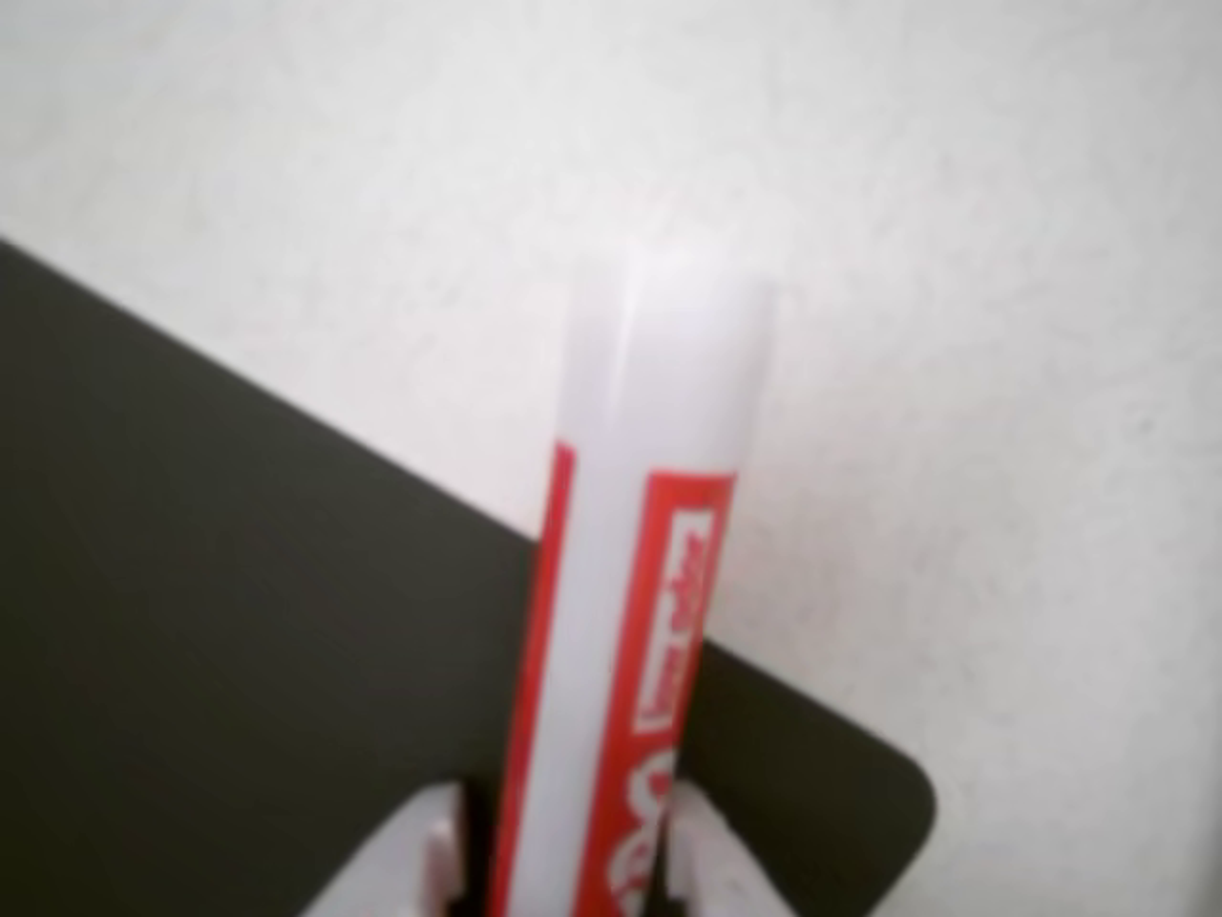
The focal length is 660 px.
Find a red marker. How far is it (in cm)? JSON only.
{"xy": [669, 329], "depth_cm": 4.4}
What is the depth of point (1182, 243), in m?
0.063
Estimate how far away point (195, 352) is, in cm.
6.6
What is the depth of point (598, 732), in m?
0.052
